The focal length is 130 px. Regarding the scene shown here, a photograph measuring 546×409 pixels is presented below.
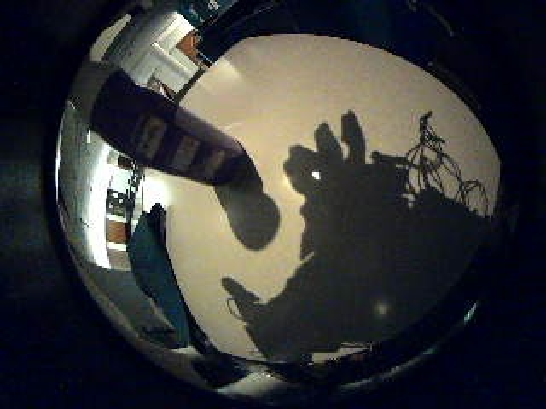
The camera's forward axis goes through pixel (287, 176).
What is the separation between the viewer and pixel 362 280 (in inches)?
2.42

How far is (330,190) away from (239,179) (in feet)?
0.288

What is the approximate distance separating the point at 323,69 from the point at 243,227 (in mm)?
199

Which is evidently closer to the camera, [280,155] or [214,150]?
[214,150]

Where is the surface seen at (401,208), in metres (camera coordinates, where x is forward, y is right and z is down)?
(0.065, 0.076, 0.023)

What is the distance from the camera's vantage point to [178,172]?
6.8 centimetres

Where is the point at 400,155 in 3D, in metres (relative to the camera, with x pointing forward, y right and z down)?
(0.074, 0.082, -0.013)

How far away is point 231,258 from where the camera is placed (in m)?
0.106

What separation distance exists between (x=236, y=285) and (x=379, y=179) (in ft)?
0.522

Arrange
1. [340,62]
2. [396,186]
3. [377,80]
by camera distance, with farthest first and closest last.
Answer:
[340,62]
[377,80]
[396,186]

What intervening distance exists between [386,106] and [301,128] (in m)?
0.081

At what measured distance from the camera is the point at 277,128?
0.124 m

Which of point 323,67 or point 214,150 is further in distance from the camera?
point 323,67

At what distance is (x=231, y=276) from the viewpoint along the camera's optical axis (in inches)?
3.94

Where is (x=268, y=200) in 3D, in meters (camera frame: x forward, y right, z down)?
(0.106, -0.016, 0.022)

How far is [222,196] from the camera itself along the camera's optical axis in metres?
0.130

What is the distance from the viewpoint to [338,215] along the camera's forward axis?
8.2 cm

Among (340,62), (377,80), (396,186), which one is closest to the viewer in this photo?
(396,186)

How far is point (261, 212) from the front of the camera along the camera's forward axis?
0.347 feet

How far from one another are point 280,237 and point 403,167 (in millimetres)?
106

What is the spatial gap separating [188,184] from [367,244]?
0.237m

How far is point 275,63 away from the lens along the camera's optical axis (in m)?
0.170

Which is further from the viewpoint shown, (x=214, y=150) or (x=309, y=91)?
(x=309, y=91)
